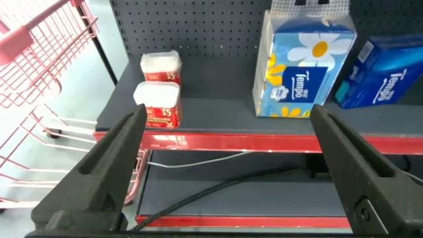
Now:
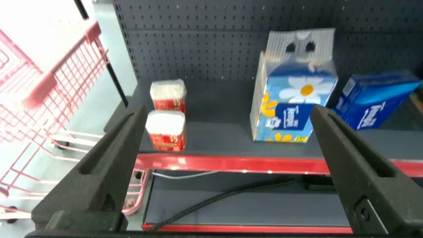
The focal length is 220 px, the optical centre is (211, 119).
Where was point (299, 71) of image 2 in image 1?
[311, 25]
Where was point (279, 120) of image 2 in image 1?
[286, 90]
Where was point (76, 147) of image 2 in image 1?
[70, 135]
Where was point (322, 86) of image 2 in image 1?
[338, 43]
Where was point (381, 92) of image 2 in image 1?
[402, 56]
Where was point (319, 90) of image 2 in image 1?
[334, 49]
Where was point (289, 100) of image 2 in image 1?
[299, 64]
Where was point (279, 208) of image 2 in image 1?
[283, 197]
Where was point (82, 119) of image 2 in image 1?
[75, 109]
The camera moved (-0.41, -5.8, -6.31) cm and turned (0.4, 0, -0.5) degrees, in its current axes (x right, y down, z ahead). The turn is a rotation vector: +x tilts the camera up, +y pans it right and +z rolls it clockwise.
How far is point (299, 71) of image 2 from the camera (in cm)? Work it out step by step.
In image 1: (311, 25)
Lens distortion: small
Without the rotation = (311, 25) rotated by (-0.4, 0, 0.5) degrees = (312, 28)
Parallax in y = 28 − 71 = -43 px
Pixels from centre = 28 − 119 = -91 px
Depth = (focal length × move down − pixels from centre × move ahead) / parallax = (220 × (-5.8) − (-91) × (-6.31)) / (-43) = (-1276 − 574.21) / (-43) = -1850.21 / (-43) = 43.0 cm
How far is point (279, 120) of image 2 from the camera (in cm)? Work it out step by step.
In image 1: (286, 90)
Lens distortion: small
Without the rotation = (286, 90) rotated by (-0.4, 0, 0.5) degrees = (286, 92)
Parallax in y = 92 − 120 = -28 px
Pixels from centre = 92 − 119 = -27 px
Depth = (focal length × move down − pixels from centre × move ahead) / parallax = (220 × (-5.8) − (-27) × (-6.31)) / (-28) = (-1276 − 170.37) / (-28) = -1446.37 / (-28) = 51.7 cm
